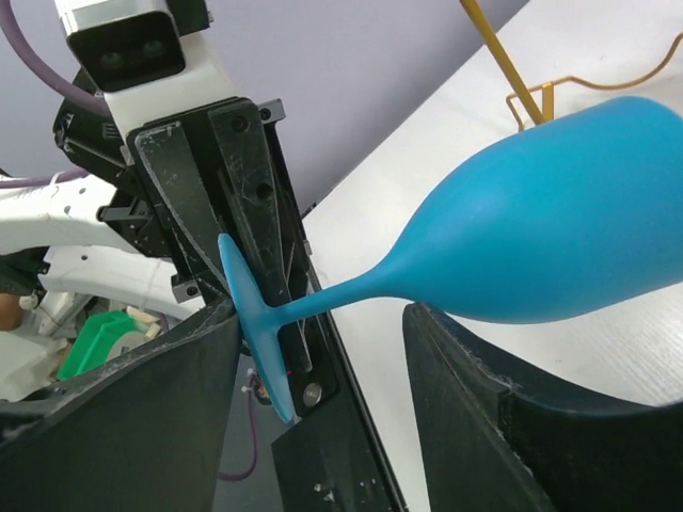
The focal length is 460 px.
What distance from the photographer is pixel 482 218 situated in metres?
0.155

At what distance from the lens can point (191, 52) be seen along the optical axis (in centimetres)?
20.3

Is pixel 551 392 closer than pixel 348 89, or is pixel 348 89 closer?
pixel 551 392

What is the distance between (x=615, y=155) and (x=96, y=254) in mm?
487

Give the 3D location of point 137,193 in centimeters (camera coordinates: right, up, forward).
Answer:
(-13.8, 4.2, 30.6)

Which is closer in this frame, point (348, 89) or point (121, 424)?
point (121, 424)

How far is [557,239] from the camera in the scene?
14.6 cm

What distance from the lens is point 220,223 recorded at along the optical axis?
20.7cm

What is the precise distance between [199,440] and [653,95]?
1.796 ft

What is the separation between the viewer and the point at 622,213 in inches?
5.60

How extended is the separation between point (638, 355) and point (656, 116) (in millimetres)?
293

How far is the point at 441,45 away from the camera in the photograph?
2.384ft

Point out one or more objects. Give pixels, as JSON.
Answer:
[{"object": "blue glass", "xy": [565, 236]}]

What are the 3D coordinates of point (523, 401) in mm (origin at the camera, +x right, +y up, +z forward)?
(27, -22, 70)

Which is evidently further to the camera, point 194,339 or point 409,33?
point 409,33

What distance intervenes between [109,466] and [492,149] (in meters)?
0.154

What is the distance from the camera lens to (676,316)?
14.49 inches

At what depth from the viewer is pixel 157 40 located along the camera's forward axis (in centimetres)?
18.6
